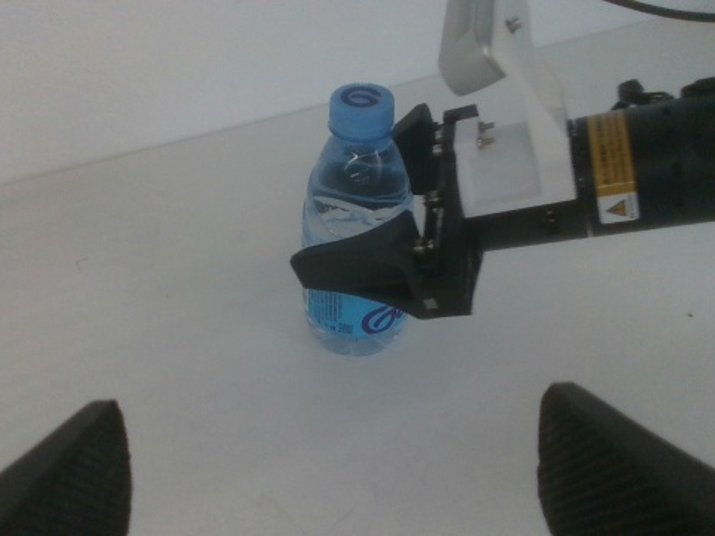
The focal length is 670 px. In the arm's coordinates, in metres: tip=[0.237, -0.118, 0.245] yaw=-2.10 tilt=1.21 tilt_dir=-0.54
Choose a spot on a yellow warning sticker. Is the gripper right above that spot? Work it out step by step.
Yellow warning sticker: pixel (612, 149)
Where the gripper would land: below the image
Error right in the image ≈ 0.123 m
Error up in the image ≈ 0.178 m
Image right, in the arm's axes = (cos(yaw), sin(yaw)) = (cos(-2.10), sin(-2.10)) = (-0.505, -0.863)
Image up, in the arm's axes = (-sin(yaw), cos(yaw)) = (0.863, -0.505)
Move = error right · image right + error up · image up = 0.123 · (-0.505, -0.863) + 0.178 · (0.863, -0.505) = (0.091, -0.196) m
Goal = tip + move = (0.237, -0.118) + (0.091, -0.196) = (0.328, -0.314) m
Distance to move = √(0.091² + (-0.196)²) = 0.216 m
Lined up (within 0.02 m)? 0.216 ≥ 0.02, so no
